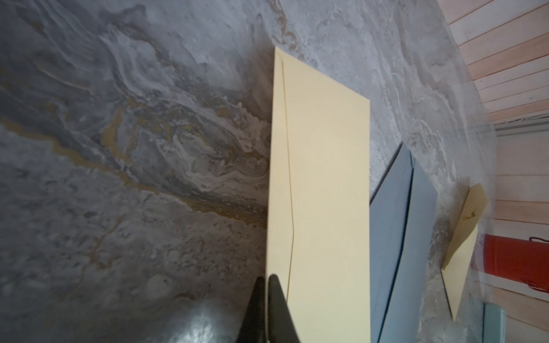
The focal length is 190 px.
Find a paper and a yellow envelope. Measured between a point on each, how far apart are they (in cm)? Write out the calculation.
Paper: at (456, 283), depth: about 32.4 cm
Yellow envelope: at (319, 192), depth: about 13.8 cm
Gap across the image: about 32.3 cm
Depth gap = 32.4 - 13.8 = 18.6 cm
Straight-line distance = sqrt(gap across the image^2 + depth gap^2) = sqrt(32.3^2 + 18.6^2) = 37.3 cm
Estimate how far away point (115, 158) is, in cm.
7.7
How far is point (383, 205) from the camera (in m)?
0.192
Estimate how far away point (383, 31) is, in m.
0.198
